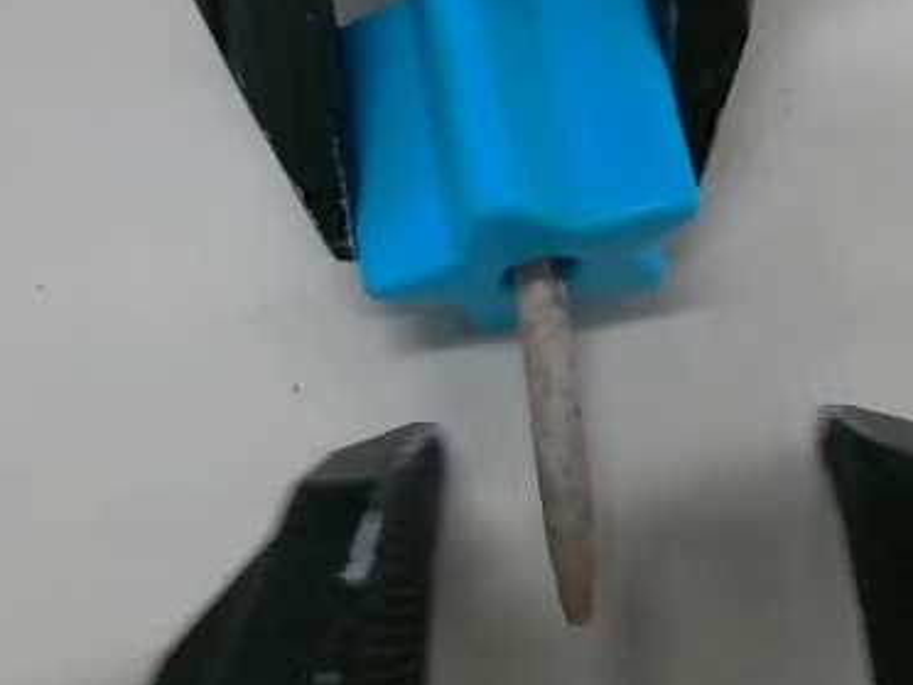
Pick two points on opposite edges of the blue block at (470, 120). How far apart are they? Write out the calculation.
Real span: about 3.2 cm
Edge pixels: (354, 128), (675, 108)
Apparent span = sqrt((675 - 354)^2 + (128 - 108)^2) = 322 px
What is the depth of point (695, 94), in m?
0.09
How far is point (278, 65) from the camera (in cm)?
8.9
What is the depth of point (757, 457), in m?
0.10
